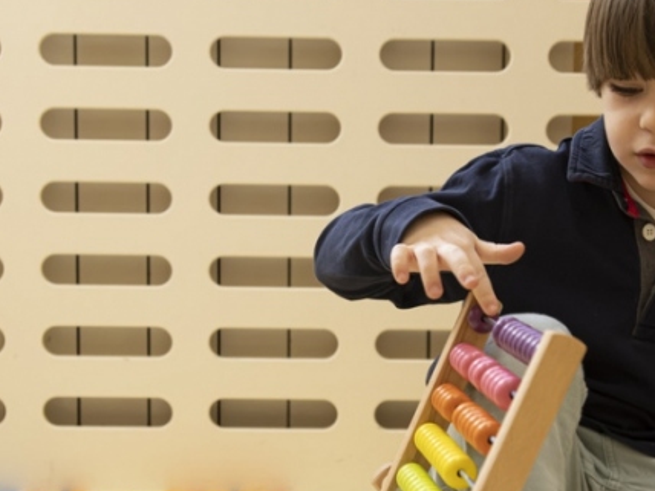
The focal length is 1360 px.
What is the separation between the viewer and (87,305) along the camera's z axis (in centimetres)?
157

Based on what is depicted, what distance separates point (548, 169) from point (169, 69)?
0.66 metres

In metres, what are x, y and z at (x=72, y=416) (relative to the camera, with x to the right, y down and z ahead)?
(-0.31, 0.21, 1.65)

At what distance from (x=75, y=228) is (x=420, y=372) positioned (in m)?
0.43

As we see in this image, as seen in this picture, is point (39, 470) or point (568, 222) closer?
point (568, 222)

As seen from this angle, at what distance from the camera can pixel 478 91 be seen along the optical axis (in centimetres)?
153

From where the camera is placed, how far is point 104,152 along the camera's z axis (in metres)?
1.54

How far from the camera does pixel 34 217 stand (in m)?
1.56

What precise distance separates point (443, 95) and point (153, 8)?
0.34m

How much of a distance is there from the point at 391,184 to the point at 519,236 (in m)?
0.57

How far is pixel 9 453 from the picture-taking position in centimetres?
159

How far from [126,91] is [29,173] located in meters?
0.15

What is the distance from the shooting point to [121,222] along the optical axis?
1.55 metres

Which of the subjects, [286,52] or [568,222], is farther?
[286,52]

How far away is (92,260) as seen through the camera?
1.63 metres

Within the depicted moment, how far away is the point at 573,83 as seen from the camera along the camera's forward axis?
153 cm

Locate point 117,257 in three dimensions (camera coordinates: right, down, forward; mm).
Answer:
(-251, 15, 1633)

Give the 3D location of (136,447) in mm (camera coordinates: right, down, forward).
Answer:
(-221, 235, 1592)

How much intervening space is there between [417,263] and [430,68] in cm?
84

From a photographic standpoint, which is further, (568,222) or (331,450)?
(331,450)

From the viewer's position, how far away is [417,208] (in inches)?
33.4
